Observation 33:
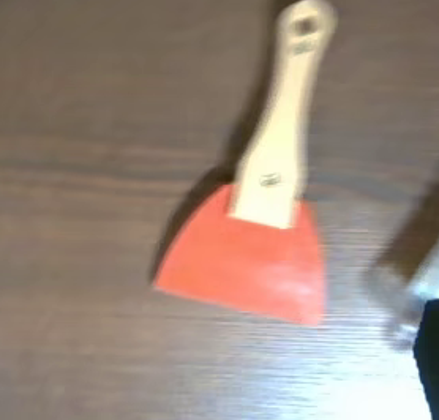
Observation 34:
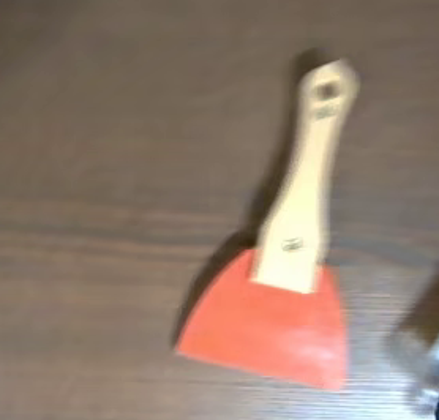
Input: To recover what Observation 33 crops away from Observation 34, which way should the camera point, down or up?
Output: up
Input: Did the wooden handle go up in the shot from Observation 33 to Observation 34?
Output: no
